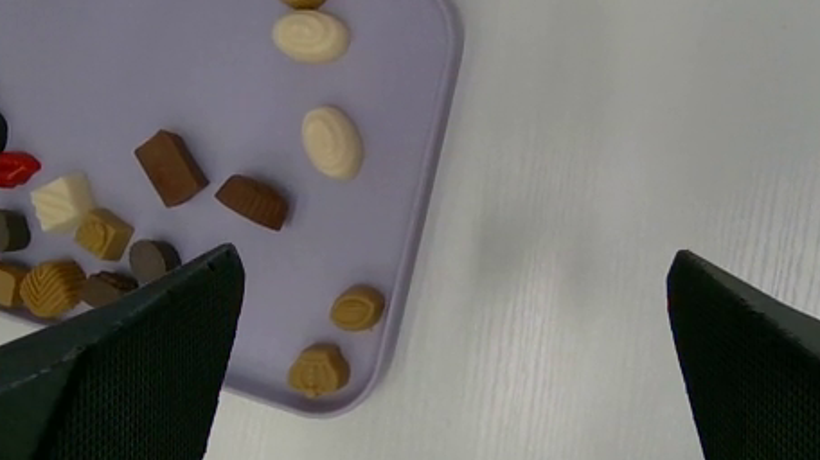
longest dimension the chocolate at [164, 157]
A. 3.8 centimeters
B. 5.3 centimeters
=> A
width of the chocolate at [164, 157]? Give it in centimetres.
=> 2.4 centimeters
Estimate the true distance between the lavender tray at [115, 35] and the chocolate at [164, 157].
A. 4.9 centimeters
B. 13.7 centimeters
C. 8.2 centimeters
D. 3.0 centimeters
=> C
